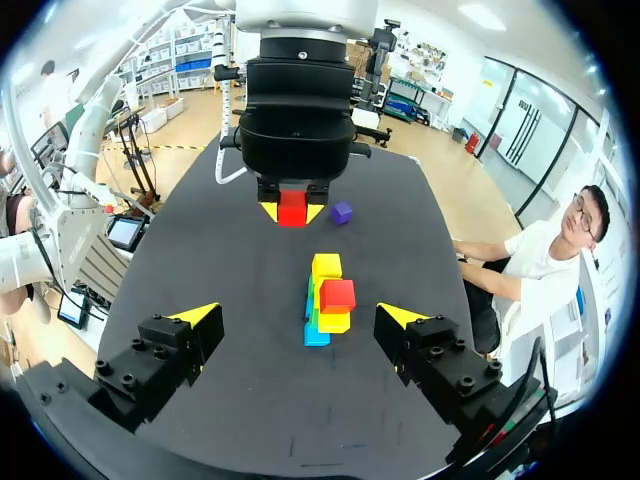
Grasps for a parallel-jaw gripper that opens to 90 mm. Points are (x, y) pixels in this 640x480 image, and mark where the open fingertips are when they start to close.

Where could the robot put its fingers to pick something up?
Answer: [[327, 218], [353, 213]]

